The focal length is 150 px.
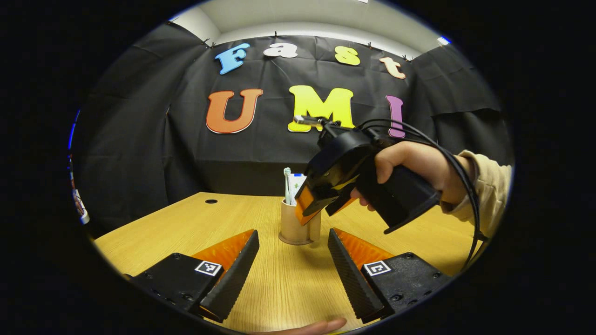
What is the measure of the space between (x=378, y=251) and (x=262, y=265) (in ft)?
0.639

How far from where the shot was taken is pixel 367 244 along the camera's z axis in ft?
0.345

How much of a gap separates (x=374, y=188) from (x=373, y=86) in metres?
0.889

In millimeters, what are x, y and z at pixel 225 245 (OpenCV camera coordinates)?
(-61, 75, 104)

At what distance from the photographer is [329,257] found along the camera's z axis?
0.226 metres

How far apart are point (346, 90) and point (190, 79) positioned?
34.28 inches

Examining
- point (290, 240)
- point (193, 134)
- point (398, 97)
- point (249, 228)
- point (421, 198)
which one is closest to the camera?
point (421, 198)

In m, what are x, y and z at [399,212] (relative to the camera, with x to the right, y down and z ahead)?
(0.105, 0.048, 0.117)

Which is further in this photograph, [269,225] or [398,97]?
[398,97]

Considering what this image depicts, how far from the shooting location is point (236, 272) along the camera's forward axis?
74 mm

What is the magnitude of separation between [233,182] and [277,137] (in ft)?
1.008

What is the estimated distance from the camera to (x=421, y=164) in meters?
0.108

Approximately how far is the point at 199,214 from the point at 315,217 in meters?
0.352

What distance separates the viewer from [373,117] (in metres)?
0.676

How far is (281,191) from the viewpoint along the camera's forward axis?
2.197ft

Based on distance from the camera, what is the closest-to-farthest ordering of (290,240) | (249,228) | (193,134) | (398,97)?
(290,240), (249,228), (193,134), (398,97)

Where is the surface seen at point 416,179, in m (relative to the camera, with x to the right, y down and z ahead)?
(0.119, 0.010, 0.110)

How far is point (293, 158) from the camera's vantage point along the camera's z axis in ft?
2.141

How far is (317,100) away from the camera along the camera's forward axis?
2.122ft

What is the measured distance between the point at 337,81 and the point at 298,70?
0.229m

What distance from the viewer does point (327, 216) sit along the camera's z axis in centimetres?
43.7

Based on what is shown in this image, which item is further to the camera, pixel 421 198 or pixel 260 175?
pixel 260 175

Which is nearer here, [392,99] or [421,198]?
[421,198]
